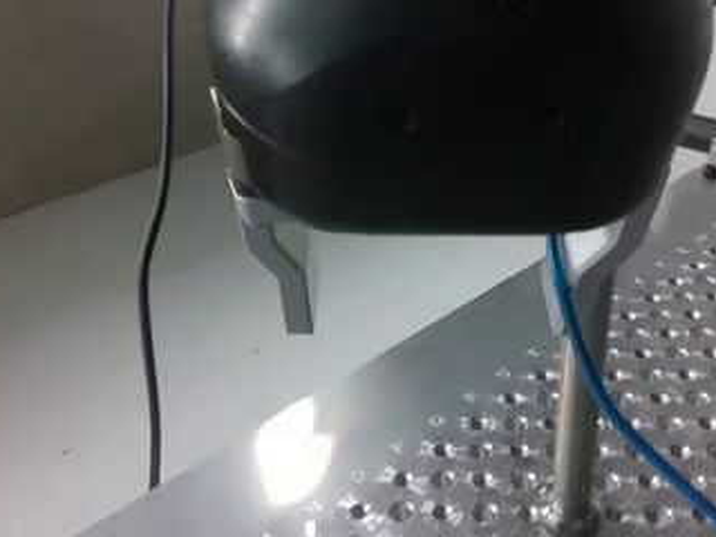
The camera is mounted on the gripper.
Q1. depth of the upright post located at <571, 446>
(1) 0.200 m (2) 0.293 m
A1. (1) 0.200 m

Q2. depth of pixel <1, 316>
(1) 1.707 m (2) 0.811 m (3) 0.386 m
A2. (1) 1.707 m

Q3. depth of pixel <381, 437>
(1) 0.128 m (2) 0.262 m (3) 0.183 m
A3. (2) 0.262 m

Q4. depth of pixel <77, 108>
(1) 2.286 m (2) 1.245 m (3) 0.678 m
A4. (1) 2.286 m

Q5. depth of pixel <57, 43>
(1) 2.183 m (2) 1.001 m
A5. (1) 2.183 m

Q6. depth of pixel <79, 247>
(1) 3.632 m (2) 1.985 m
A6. (2) 1.985 m

